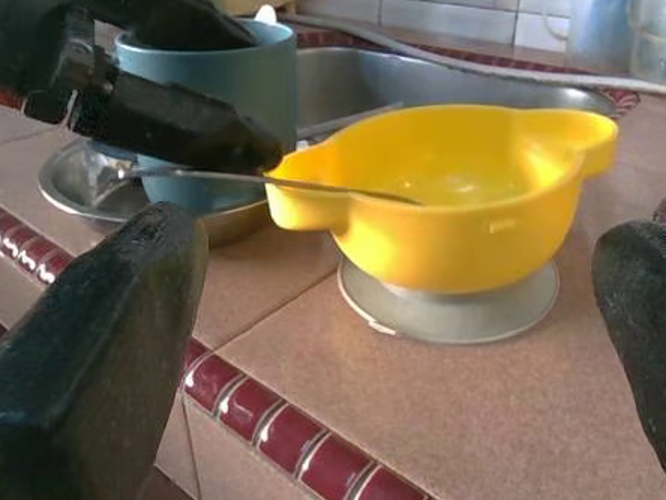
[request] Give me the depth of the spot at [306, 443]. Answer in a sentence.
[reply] The distance between the lens and the spot at [306, 443] is 20.0 cm.
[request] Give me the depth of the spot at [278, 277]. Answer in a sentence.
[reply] The distance between the lens and the spot at [278, 277] is 27.6 cm.
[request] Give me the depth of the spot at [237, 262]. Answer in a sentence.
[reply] The distance between the lens and the spot at [237, 262] is 28.7 cm.
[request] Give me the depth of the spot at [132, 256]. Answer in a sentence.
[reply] The distance between the lens and the spot at [132, 256] is 7.6 cm.
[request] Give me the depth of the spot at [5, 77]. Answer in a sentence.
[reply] The distance between the lens and the spot at [5, 77] is 18.0 cm.
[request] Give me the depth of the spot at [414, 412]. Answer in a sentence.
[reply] The distance between the lens and the spot at [414, 412] is 20.8 cm.
